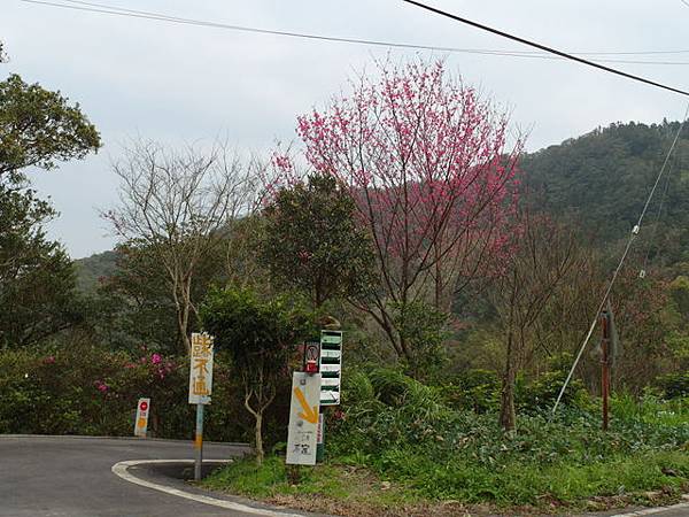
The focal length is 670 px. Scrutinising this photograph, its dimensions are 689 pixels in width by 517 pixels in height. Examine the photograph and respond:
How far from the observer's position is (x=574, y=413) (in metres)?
13.0

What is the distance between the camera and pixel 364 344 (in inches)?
550

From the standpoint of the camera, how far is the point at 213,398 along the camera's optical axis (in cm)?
1481

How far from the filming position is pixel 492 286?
1767 centimetres

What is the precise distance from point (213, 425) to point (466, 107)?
908 cm

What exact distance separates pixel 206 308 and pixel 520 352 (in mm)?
10363

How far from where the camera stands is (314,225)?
11.9m

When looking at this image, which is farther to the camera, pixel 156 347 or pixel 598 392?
pixel 156 347

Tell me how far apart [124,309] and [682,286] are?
22402mm

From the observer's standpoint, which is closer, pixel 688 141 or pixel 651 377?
pixel 651 377

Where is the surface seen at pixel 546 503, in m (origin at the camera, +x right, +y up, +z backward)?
(2.08, -2.54, -6.93)

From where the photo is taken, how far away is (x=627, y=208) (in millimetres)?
29031

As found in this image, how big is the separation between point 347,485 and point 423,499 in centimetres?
101

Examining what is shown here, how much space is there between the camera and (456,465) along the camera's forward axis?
25.2ft

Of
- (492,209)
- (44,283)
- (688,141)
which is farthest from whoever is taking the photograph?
(688,141)

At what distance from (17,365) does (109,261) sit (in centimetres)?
2244

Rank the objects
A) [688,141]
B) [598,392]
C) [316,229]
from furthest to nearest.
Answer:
[688,141], [598,392], [316,229]

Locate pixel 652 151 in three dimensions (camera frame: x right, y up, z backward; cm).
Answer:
(1603, 558, -3484)

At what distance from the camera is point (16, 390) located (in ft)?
48.8

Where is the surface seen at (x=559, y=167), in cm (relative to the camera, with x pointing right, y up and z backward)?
(1023, 434, -3186)

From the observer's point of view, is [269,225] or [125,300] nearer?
[269,225]

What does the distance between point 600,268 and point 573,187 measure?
32.8 feet

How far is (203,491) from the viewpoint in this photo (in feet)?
26.4
